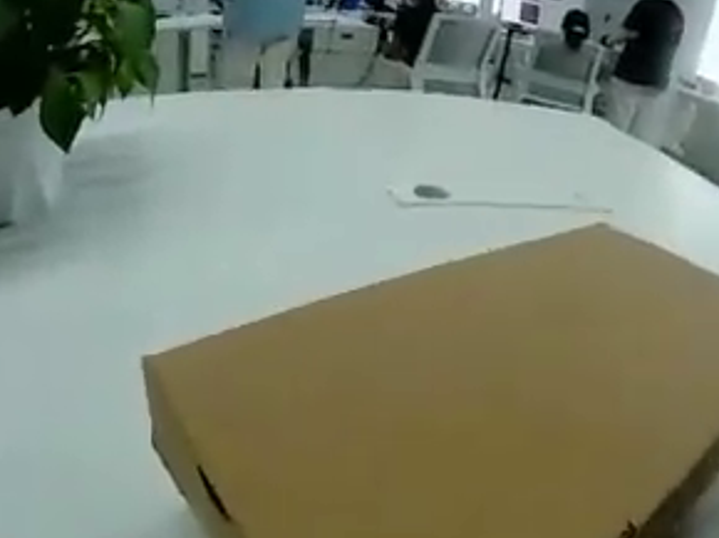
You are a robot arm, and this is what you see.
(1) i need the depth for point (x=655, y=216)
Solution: 24.5 in
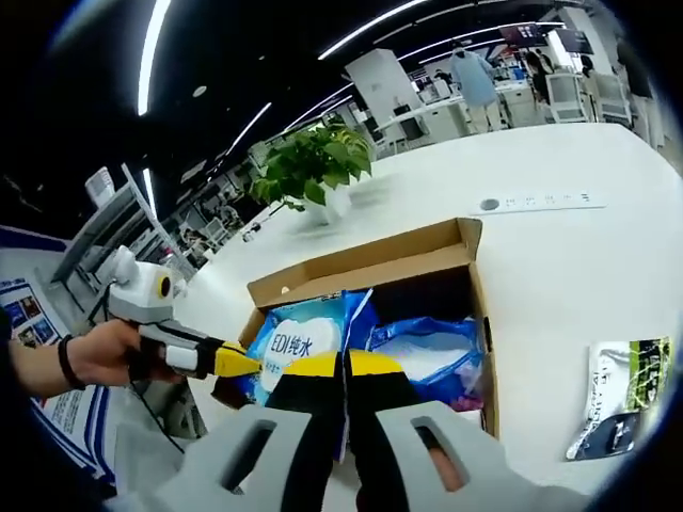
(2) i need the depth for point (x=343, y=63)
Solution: 159.3 in
